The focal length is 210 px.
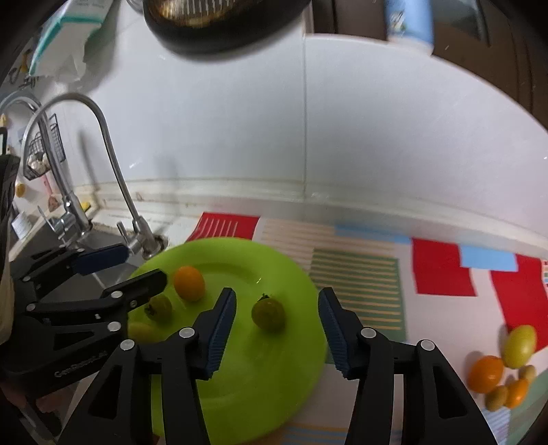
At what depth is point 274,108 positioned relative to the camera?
0.208 meters

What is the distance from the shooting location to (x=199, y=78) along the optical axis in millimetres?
195

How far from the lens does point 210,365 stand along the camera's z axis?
0.220 feet

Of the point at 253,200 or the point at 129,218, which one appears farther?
the point at 129,218

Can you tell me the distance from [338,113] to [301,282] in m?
0.181

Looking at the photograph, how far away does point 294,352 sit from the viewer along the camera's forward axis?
14.6cm

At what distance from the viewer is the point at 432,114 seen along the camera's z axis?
6.18 inches

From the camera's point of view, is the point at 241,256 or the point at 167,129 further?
the point at 167,129

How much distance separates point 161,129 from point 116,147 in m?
0.138

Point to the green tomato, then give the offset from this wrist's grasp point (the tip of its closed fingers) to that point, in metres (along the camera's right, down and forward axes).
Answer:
(268,314), offset (-0.008, 0.026, 0.032)

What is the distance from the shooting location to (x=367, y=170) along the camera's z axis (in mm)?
227

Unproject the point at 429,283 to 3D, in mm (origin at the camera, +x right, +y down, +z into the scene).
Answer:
(177, 56, 194)

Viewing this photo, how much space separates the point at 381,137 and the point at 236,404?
287 mm

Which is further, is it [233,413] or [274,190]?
[274,190]

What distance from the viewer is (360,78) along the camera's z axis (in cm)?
16.1

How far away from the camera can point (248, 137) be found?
23.8 centimetres

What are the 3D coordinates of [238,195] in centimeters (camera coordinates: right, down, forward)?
(-5.2, -5.4, 28.1)

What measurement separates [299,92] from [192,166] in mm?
185
